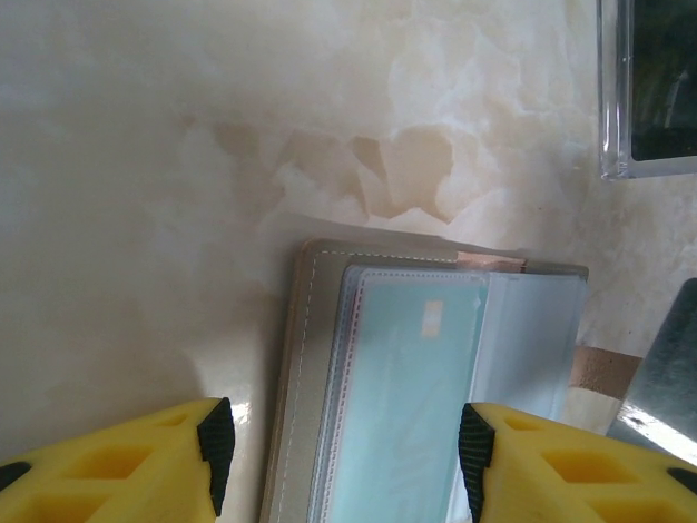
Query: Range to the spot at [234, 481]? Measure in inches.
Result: 4.2 in
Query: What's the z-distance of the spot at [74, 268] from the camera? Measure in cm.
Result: 7.8 cm
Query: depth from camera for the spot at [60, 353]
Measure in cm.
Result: 7.8 cm
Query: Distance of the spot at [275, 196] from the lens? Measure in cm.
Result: 10.1 cm
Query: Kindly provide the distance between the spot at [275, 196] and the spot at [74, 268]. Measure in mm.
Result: 43 mm
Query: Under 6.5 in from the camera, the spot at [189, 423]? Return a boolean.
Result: true
